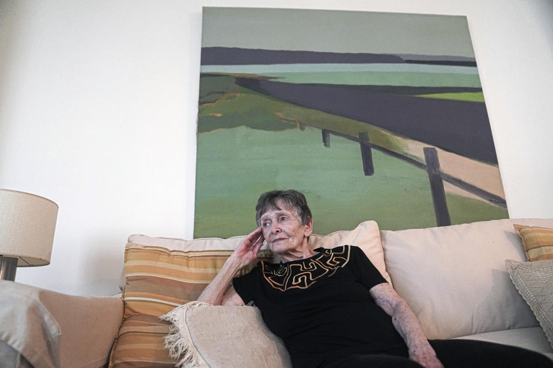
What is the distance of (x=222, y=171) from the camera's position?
228 centimetres

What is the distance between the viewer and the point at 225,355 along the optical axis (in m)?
1.29

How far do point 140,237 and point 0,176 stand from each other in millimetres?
955

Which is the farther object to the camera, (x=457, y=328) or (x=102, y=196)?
(x=102, y=196)

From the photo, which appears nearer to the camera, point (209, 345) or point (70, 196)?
point (209, 345)

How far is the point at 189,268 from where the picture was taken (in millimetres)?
1690

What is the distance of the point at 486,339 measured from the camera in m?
1.50

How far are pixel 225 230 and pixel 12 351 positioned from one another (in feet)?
3.94

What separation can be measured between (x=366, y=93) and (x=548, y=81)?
3.74 ft

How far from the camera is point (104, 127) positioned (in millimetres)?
2342

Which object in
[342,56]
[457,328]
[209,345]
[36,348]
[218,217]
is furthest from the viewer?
[342,56]

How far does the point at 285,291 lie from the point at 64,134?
5.07ft

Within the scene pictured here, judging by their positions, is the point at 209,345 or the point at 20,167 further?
the point at 20,167

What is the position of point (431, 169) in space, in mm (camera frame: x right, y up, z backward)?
(843, 77, -2375)

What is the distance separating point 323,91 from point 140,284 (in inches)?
58.3

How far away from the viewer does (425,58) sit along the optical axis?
8.61 ft

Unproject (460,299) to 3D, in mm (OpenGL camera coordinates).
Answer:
(705, -445, -1671)

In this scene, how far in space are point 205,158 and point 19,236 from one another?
938mm

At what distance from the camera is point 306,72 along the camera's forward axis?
8.25 feet

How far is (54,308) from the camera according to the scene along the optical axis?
1158 mm

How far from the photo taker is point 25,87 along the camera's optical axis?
2.38 metres

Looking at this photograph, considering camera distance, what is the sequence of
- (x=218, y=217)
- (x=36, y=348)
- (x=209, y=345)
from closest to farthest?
(x=36, y=348) < (x=209, y=345) < (x=218, y=217)

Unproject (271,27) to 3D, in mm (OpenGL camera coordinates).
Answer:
(-33, 932, -2598)
